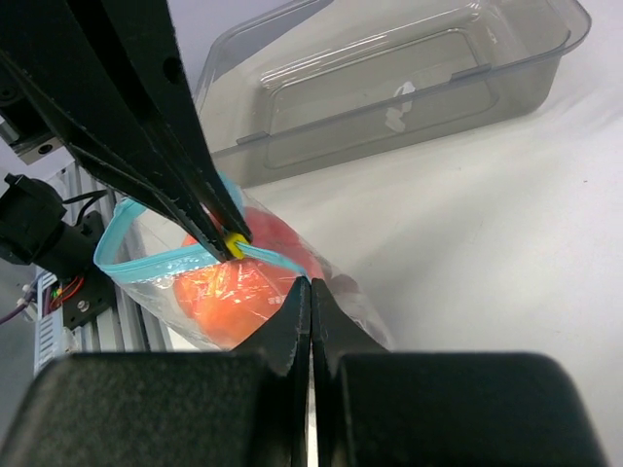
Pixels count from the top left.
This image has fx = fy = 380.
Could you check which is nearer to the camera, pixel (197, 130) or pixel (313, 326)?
I'd say pixel (313, 326).
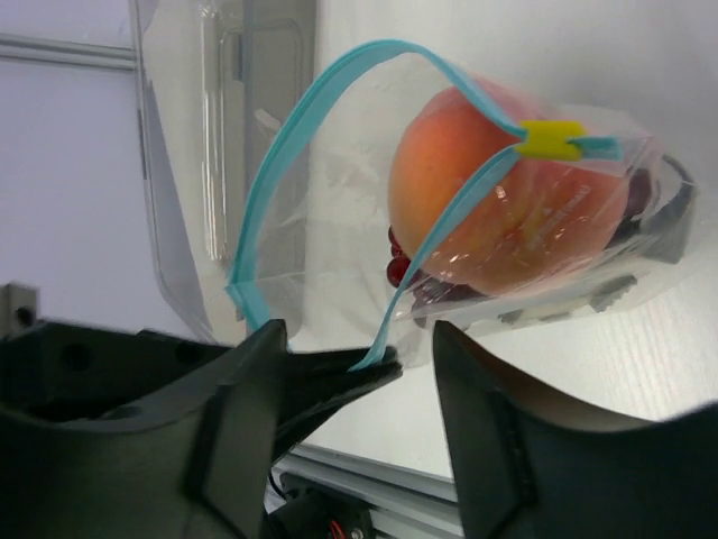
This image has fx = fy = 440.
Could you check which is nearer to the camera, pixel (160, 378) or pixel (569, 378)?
I'd say pixel (160, 378).
